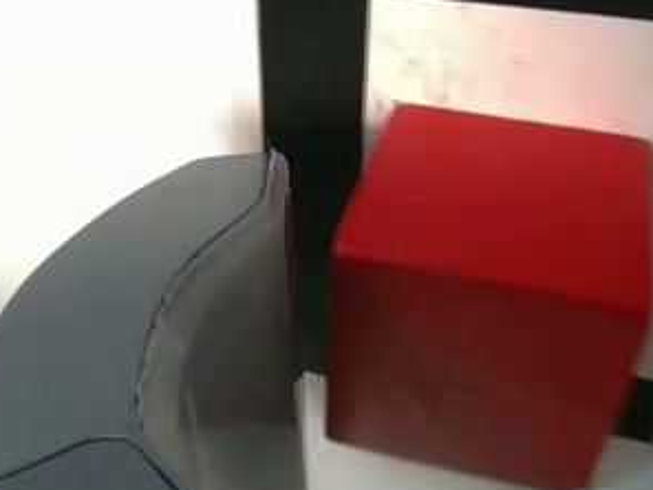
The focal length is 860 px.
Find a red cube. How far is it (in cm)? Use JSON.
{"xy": [493, 241], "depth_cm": 11.3}
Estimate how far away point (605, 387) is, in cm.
11.1
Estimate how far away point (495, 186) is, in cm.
12.2
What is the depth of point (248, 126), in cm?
15.1
